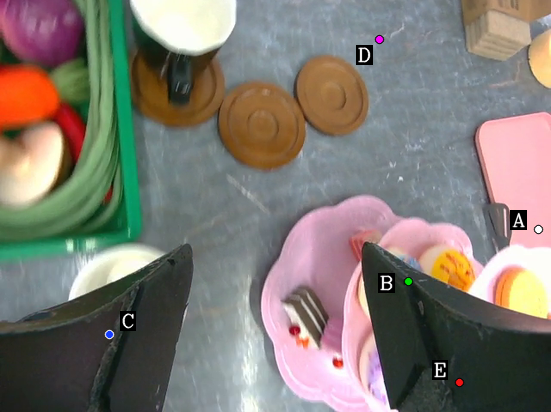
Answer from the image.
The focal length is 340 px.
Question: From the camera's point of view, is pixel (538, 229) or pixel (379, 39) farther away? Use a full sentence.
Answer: Checking pixel (379, 39) against pixel (538, 229), the farther from the camera turns out to be pixel (538, 229).

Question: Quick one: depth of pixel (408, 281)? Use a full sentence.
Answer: The image puts pixel (408, 281) at a depth of 97mm.

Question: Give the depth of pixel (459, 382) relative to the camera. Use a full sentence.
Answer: Along the camera's viewing axis, pixel (459, 382) is 68mm out.

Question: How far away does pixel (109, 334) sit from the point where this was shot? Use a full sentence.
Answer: From the look of it, pixel (109, 334) is 77mm from the camera.

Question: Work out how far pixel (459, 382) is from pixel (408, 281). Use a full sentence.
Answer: The estimated distance from pixel (408, 281) to pixel (459, 382) is 32mm.

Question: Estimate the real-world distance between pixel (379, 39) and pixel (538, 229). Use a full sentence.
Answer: The distance from pixel (379, 39) to pixel (538, 229) is 433mm.

